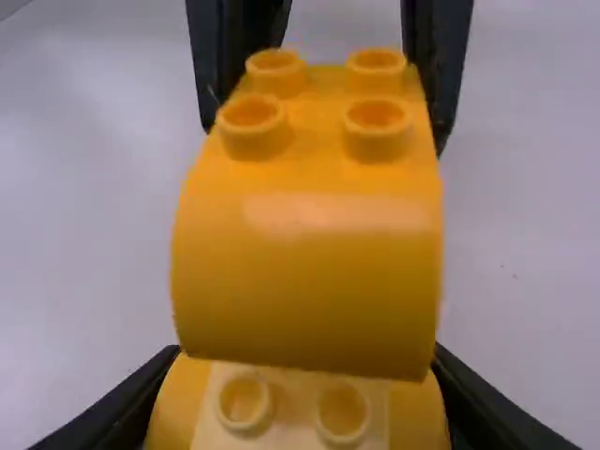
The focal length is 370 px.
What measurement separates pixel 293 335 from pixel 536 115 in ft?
0.60

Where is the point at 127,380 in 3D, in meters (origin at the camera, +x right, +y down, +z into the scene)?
(-0.035, 0.030, 0.073)

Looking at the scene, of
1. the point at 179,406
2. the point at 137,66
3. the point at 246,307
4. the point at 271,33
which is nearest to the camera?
the point at 246,307

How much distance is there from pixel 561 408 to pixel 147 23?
314mm

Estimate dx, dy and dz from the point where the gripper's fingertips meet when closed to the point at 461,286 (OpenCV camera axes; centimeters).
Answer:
(5.2, -1.6, 2.5)

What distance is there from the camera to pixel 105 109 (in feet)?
0.65

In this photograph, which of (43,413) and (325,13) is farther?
(325,13)

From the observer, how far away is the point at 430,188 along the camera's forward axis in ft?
0.15

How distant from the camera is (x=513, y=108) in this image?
0.583 feet

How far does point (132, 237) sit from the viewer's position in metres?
0.14

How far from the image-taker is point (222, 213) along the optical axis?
0.149 feet

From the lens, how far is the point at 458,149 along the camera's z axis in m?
0.16

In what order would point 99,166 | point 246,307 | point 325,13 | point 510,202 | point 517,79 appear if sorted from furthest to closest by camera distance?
point 325,13 > point 517,79 > point 99,166 > point 510,202 > point 246,307

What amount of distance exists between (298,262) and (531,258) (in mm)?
114

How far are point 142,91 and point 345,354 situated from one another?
207 millimetres

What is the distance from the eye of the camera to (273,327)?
46 millimetres

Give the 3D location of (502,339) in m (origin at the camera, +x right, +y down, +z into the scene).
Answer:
(0.060, 0.033, 0.108)

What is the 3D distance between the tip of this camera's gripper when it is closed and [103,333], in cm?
6.7

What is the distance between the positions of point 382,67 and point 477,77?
0.17m

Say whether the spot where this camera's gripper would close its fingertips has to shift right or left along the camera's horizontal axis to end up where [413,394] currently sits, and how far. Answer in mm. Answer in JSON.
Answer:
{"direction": "right", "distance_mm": 19}

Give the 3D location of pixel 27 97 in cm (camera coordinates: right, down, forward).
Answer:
(-15.7, -7.6, 20.9)

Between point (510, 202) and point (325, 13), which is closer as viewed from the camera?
point (510, 202)

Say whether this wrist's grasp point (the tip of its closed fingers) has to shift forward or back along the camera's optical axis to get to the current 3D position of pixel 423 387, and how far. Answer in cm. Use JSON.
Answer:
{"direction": "back", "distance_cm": 3.0}

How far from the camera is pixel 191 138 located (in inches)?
6.96

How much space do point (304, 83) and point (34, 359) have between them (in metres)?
0.12

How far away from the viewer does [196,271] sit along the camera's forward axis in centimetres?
4.6

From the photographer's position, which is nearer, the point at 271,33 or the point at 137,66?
the point at 271,33
